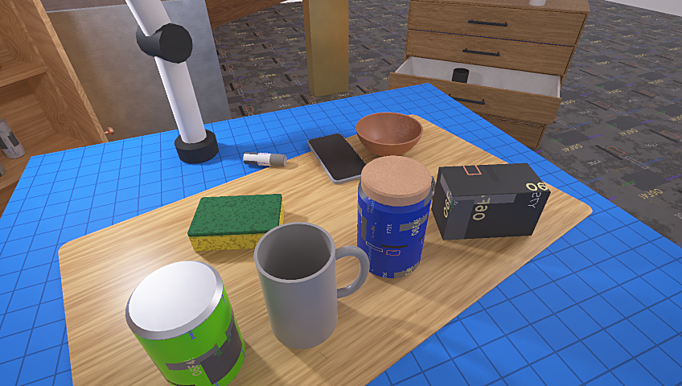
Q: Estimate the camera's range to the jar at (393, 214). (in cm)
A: 36.2 cm
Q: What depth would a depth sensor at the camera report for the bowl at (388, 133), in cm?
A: 67.9 cm
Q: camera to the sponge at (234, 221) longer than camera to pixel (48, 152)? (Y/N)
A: N
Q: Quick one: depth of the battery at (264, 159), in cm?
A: 60.7 cm
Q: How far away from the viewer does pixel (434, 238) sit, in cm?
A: 48.2 cm
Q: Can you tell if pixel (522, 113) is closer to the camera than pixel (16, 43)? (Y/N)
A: N
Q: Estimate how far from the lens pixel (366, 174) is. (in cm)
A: 38.0 cm
